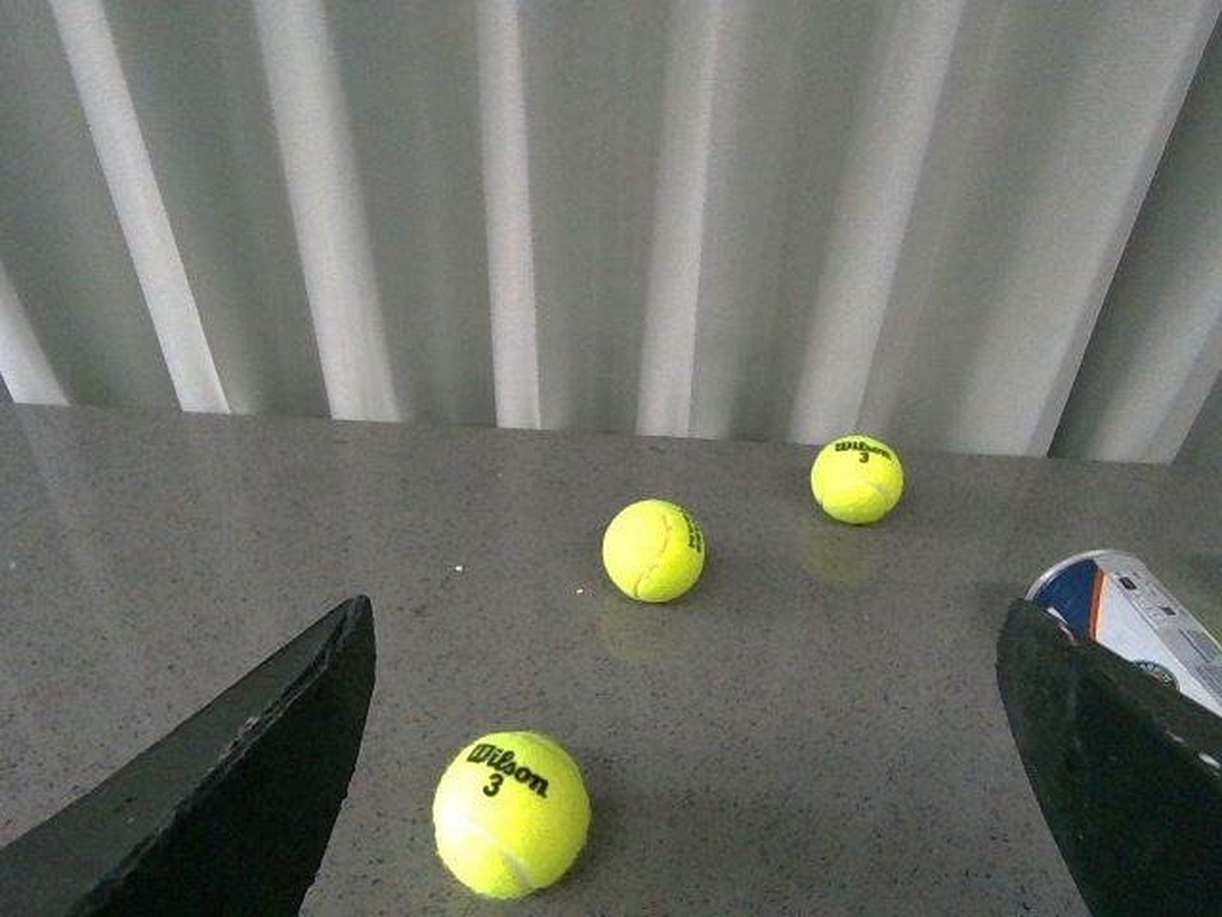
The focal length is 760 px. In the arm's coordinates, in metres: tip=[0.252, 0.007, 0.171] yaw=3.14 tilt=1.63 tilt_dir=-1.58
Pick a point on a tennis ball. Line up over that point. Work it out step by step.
Tennis ball: pixel (510, 803)
Spot straight below the gripper: below the image
Error right in the image ≈ -0.044 m
Error up in the image ≈ 0.137 m
Image right, in the arm's axes = (cos(yaw), sin(yaw)) = (cos(3.14), sin(3.14)) = (-1.000, 0.002)
Image up, in the arm's axes = (-sin(yaw), cos(yaw)) = (-0.002, -1.000)
Move = error right × image right + error up × image up = -0.044 × (-1.000, 0.002) + 0.137 × (-0.002, -1.000) = (0.044, -0.137) m
Target = tip + move = (0.252, 0.007) + (0.044, -0.137) = (0.296, -0.130) m
Distance to move = √(0.044² + (-0.137)²) = 0.144 m
Already lined up (within 0.02 m)? 0.144 ≥ 0.02, so no
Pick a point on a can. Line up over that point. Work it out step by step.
Can: pixel (1104, 593)
Spot straight below the gripper: below the image
Error right in the image ≈ 0.263 m
Error up in the image ≈ 0.250 m
Image right, in the arm's axes = (cos(yaw), sin(yaw)) = (cos(3.14), sin(3.14)) = (-1.000, 0.002)
Image up, in the arm's axes = (-sin(yaw), cos(yaw)) = (-0.002, -1.000)
Move = error right × image right + error up × image up = 0.263 × (-1.000, 0.002) + 0.250 × (-0.002, -1.000) = (-0.264, -0.249) m
Target = tip + move = (0.252, 0.007) + (-0.264, -0.249) = (-0.012, -0.242) m
Distance to move = √((-0.264)² + (-0.249)²) = 0.363 m
Already lined up (within 0.02 m)? 0.363 ≥ 0.02, so no
